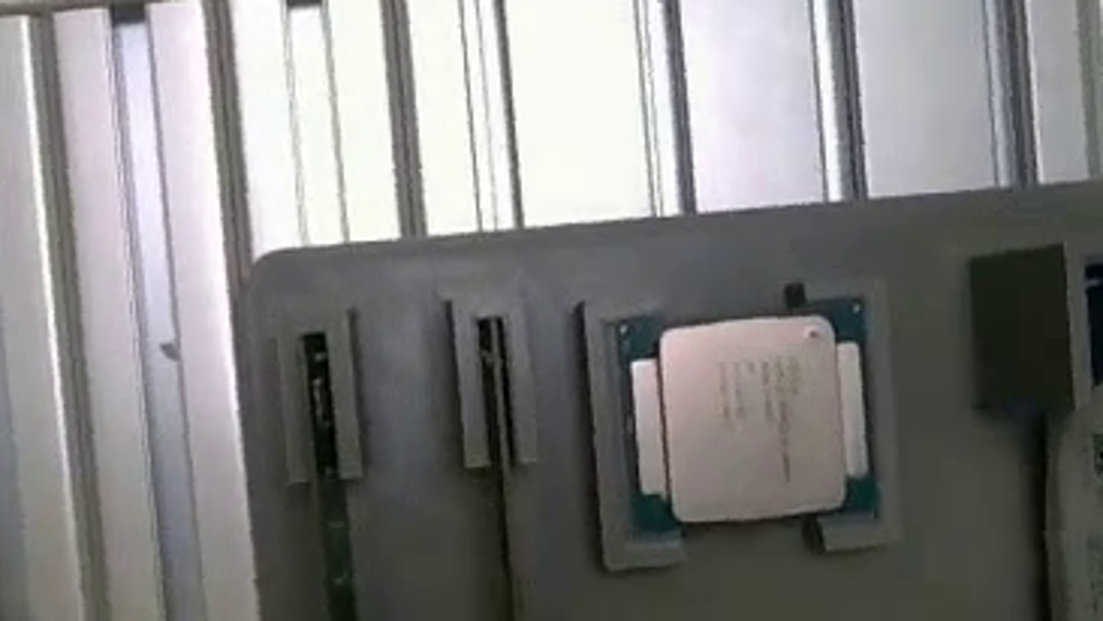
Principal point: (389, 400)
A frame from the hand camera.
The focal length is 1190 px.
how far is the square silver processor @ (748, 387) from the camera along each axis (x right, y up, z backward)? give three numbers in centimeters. (7.6, 0.3, -24.9)
